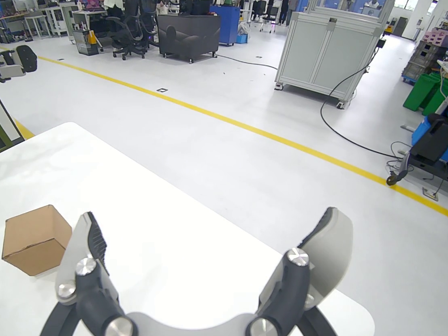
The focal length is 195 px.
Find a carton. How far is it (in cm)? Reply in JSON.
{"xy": [34, 245], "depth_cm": 30.0}
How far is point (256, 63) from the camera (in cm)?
341.5
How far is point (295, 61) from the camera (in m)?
2.353
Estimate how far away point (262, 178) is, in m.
1.447
